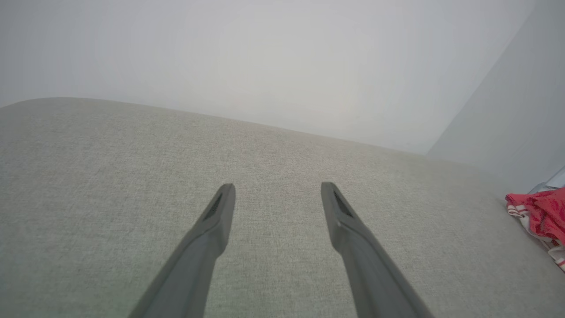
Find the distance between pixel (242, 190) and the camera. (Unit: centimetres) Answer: Around 22.9cm
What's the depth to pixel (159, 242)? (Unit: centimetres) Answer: Around 16.5cm
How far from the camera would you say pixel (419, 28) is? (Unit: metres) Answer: Around 0.491m
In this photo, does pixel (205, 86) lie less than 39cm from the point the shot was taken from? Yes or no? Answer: No
